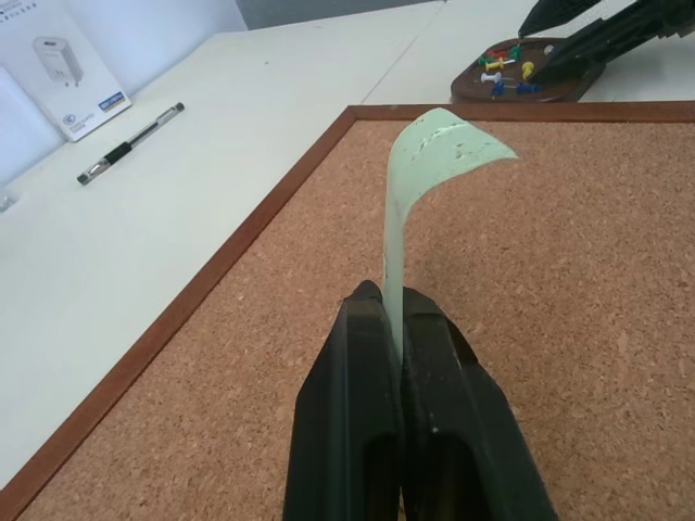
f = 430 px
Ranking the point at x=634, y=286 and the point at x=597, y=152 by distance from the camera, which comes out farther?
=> point at x=597, y=152
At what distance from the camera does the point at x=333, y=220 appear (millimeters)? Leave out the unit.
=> 245
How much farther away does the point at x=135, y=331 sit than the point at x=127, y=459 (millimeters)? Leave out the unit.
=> 57
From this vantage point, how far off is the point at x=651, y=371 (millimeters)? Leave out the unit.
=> 138
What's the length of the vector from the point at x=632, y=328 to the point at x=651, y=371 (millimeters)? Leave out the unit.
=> 17
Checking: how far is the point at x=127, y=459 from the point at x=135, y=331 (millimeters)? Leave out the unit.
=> 76
